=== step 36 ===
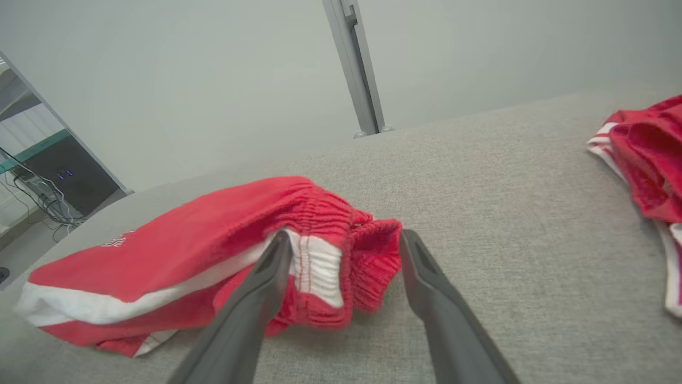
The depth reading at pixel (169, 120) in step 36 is 80 centimeters.
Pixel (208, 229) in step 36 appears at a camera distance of 13 centimeters.
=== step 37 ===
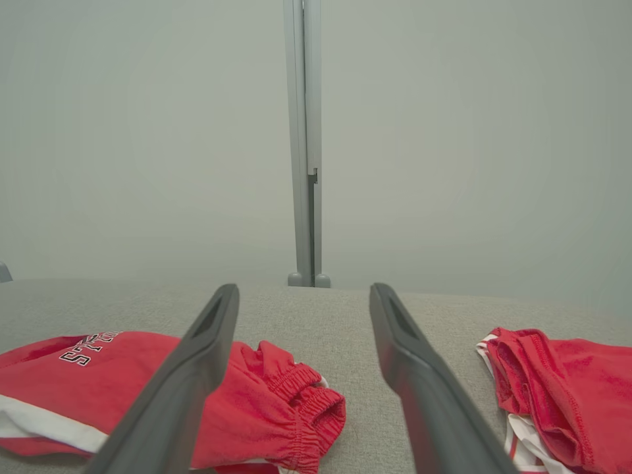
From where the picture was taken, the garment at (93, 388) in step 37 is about 23 centimeters away.
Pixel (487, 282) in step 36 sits 14 centimeters from the camera.
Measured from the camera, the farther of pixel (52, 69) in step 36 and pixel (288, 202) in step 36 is pixel (52, 69) in step 36.
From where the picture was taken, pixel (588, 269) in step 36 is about 13 centimeters away.
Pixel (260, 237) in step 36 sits 13 centimeters from the camera.
